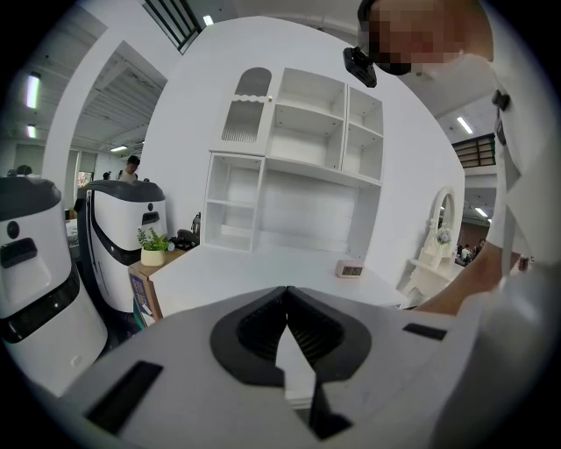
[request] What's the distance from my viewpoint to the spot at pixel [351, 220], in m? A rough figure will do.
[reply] about 0.98 m
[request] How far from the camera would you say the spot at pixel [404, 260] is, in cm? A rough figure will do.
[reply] about 103 cm
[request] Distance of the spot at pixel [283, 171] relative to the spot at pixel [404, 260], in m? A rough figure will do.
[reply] about 1.43 m
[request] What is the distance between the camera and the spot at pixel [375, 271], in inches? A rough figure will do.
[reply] about 41 in
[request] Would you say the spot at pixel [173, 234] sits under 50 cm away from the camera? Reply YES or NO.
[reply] NO
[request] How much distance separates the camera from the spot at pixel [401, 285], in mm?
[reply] about 1097 mm
